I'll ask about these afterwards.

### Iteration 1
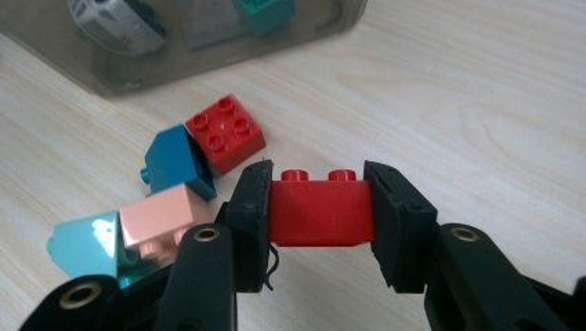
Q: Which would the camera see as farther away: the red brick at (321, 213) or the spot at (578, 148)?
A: The spot at (578, 148)
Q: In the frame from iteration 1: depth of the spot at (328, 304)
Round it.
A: Approx. 14 centimeters
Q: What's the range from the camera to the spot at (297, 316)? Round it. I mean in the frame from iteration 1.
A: Approx. 14 centimeters

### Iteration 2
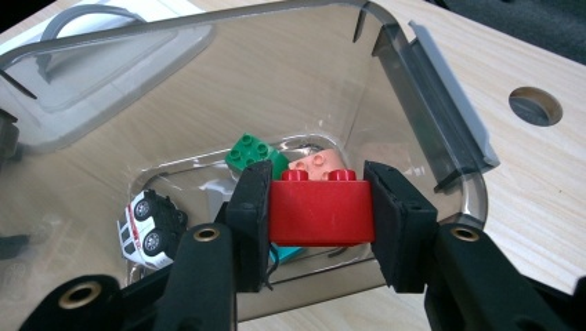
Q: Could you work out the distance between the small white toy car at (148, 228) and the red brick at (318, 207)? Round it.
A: Approx. 16 centimeters
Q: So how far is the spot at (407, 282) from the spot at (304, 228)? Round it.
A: Approx. 3 centimeters
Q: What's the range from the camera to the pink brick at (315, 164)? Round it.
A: Approx. 25 centimeters

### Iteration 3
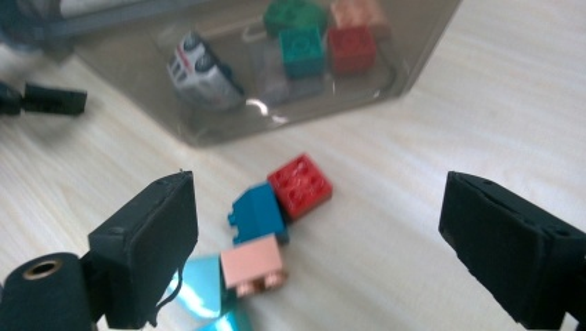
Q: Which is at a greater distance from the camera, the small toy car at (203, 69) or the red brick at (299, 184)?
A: The red brick
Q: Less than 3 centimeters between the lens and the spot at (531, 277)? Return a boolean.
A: False
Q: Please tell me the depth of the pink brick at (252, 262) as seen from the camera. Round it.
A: Approx. 16 centimeters

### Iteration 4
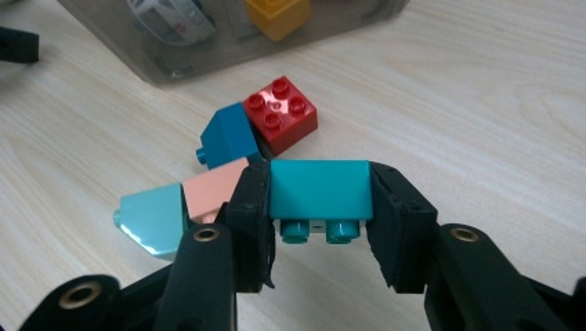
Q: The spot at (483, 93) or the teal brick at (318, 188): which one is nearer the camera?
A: The teal brick at (318, 188)
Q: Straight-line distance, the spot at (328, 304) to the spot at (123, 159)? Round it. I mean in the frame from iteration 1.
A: Approx. 14 centimeters
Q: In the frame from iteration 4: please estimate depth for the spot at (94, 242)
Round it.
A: Approx. 16 centimeters
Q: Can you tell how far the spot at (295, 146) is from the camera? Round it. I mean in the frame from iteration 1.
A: Approx. 18 centimeters
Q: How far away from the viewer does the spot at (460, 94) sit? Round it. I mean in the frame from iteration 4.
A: Approx. 18 centimeters
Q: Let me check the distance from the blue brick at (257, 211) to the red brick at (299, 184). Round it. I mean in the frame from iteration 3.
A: Approx. 3 centimeters
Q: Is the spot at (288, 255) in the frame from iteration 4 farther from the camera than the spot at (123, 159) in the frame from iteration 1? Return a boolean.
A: False
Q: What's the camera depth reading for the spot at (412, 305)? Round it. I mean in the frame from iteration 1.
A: Approx. 14 centimeters
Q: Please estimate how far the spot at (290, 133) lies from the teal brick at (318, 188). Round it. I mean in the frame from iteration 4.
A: Approx. 8 centimeters
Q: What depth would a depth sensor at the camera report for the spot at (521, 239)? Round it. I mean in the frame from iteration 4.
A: Approx. 14 centimeters
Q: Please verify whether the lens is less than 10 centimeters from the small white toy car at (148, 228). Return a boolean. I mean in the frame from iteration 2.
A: False
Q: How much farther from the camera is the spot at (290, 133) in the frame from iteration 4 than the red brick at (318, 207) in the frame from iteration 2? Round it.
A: 7 centimeters
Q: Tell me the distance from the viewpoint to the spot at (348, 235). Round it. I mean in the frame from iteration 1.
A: Approx. 9 centimeters
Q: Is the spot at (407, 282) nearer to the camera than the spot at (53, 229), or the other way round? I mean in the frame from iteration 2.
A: The spot at (407, 282)
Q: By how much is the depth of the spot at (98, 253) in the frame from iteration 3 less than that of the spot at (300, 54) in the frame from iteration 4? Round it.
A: 14 centimeters
